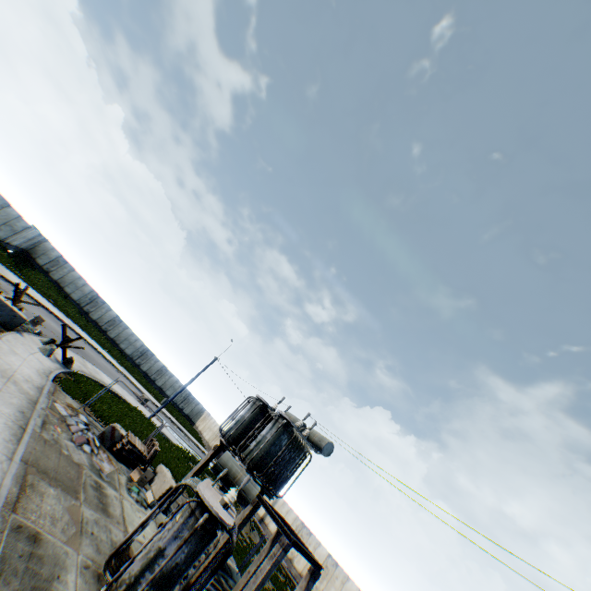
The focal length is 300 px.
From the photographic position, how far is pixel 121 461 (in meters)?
14.1

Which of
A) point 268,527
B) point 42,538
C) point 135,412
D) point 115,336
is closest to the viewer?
point 42,538

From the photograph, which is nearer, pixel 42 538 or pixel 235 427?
pixel 42 538

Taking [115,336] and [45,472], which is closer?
[45,472]

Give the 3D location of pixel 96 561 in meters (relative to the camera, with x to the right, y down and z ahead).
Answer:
(-5.19, 6.94, 7.70)

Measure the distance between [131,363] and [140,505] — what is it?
39.8 metres

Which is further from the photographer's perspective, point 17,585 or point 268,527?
point 268,527

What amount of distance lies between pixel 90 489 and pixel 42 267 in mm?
42194

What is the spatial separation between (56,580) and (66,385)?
472 inches

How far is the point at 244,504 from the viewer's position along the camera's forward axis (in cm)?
995

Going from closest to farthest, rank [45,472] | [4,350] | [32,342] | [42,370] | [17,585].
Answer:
[17,585], [45,472], [4,350], [42,370], [32,342]

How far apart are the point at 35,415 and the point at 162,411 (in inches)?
1144

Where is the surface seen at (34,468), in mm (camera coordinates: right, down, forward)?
(-7469, 4958, 8461)

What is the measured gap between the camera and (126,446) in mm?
14367

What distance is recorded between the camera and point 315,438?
15.6m

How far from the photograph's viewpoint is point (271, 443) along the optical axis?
1360 cm

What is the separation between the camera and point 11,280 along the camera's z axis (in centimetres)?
2311

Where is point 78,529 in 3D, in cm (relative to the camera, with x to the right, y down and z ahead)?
(-592, 640, 808)

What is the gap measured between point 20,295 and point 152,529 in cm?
1565

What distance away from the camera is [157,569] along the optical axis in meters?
6.68

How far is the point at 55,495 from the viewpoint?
834cm

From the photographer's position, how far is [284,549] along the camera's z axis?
962 centimetres

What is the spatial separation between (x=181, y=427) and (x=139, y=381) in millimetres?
8338
